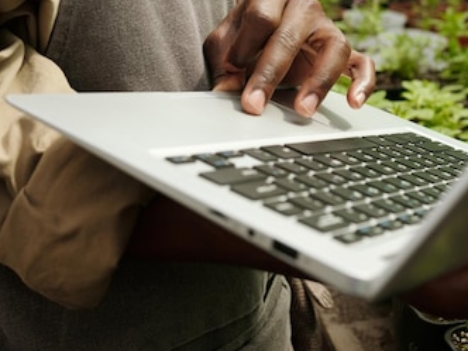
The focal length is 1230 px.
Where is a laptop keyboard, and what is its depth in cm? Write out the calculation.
Position in the image: (341, 181)
Opposite edges: (169, 158), (454, 178)
Size in the image = sqrt((454 - 169)^2 + (178 - 158)^2) = 286 px
Physical size: about 21.0 cm
Depth = focal length * physical size / size in the image = 1230 * 21.0 / 286 = 90.3 cm
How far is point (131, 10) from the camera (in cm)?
106.2
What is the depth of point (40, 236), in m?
0.892
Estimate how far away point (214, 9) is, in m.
1.219
